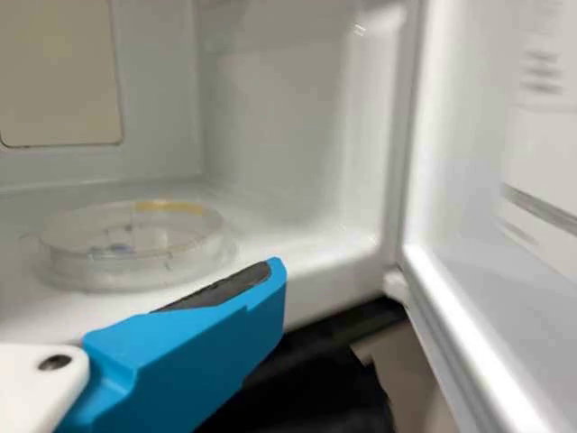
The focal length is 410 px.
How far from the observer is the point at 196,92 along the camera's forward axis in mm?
420

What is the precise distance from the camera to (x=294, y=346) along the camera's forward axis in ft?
0.66

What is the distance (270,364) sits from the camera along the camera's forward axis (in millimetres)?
194
